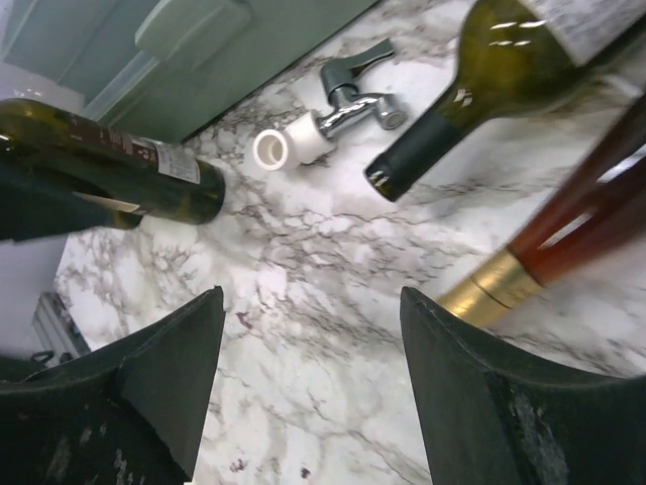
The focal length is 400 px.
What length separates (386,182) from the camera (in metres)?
0.24

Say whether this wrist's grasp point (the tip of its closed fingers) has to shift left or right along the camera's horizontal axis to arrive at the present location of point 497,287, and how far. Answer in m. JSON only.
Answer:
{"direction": "right", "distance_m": 0.094}

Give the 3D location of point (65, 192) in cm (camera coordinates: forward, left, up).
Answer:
(19.5, 13.0, 2.6)

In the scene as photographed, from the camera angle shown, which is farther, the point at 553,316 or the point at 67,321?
the point at 67,321

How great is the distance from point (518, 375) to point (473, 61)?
192 mm

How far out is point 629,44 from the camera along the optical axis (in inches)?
7.45

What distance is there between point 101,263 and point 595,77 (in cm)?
65.8

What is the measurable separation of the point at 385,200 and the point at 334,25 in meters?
0.17

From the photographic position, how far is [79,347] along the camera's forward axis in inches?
24.65

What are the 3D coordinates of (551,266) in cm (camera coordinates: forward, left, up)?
(19.1, -11.0, -1.0)

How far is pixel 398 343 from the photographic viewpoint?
0.28 m

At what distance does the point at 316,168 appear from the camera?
14.21 inches

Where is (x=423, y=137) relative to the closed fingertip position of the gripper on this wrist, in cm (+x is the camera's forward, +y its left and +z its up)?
(8.1, -6.2, 8.2)

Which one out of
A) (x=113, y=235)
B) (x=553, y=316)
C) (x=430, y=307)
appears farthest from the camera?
(x=113, y=235)

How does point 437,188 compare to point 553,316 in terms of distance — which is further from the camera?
point 437,188

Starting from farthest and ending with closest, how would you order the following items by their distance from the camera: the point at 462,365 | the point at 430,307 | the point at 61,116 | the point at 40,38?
1. the point at 40,38
2. the point at 61,116
3. the point at 430,307
4. the point at 462,365

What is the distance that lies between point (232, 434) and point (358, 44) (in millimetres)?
380

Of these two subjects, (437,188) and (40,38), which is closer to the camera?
(437,188)

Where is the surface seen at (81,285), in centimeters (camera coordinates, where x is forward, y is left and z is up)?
(65.7, 41.1, -6.7)

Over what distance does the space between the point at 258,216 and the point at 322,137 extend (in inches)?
4.56

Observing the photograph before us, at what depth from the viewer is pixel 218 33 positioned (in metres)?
0.33

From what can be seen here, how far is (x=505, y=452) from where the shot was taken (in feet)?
0.21

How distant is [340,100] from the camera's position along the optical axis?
32.3cm

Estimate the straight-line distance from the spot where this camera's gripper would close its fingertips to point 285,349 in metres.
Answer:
0.22

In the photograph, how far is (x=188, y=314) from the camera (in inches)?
4.51

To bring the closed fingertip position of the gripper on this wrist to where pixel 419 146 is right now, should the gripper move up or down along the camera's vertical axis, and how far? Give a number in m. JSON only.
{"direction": "up", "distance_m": 0.078}

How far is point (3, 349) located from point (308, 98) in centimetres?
77.4
